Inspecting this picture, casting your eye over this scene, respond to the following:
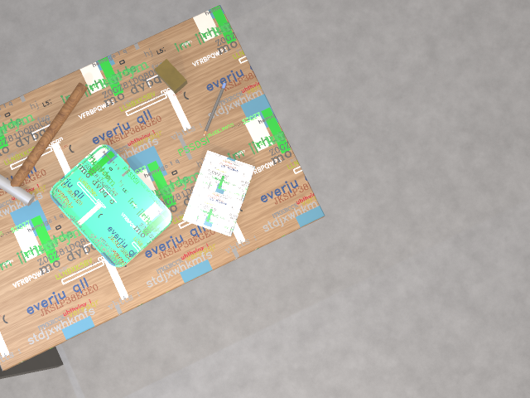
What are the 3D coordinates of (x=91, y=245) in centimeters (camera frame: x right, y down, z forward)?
(-41.0, 11.1, 205.2)

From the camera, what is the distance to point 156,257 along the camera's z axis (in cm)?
204.9

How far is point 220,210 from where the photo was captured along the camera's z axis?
2055mm

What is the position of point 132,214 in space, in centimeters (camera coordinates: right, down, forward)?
(-31.4, 3.6, 206.1)

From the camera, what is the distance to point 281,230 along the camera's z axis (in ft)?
6.762

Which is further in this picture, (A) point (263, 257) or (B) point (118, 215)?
(A) point (263, 257)

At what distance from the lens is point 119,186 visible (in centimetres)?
207.0

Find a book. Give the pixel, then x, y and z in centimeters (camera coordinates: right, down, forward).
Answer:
(219, 193), at (-10.9, -1.3, 206.1)

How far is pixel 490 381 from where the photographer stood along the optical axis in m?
2.673

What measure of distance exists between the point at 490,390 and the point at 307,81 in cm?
112.5

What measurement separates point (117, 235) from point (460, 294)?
3.879 ft

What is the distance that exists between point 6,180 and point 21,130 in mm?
129

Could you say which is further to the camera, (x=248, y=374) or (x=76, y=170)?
(x=248, y=374)

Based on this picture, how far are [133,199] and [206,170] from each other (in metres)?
0.187

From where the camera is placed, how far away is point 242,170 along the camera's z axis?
2.070 meters

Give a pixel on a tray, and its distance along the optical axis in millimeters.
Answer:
(111, 206), 2063 millimeters

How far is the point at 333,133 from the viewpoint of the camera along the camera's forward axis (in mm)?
2782

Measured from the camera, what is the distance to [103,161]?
2.078 metres
